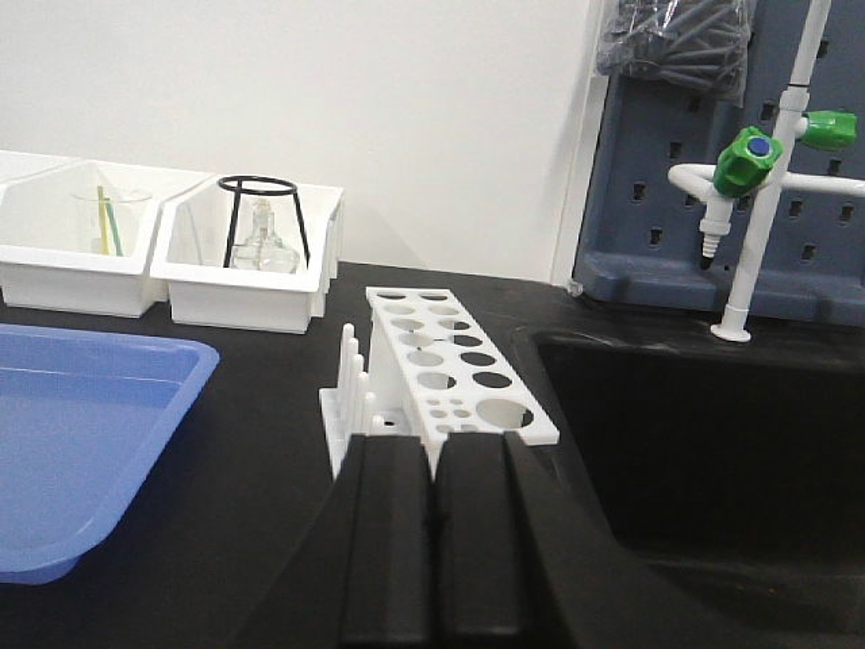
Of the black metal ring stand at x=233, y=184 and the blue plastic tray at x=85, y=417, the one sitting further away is the black metal ring stand.
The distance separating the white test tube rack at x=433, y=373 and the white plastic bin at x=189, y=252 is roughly 40.1 cm.
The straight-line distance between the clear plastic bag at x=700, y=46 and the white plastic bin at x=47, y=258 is 70.8 cm.
